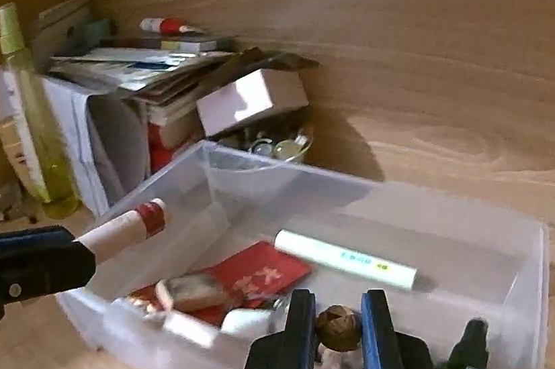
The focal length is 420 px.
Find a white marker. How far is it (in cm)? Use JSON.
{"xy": [315, 251], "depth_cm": 30.1}
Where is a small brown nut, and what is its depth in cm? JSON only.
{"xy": [338, 330], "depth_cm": 11.3}
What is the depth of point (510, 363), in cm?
19.8
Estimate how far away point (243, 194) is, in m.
0.32
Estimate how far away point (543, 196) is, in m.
0.34
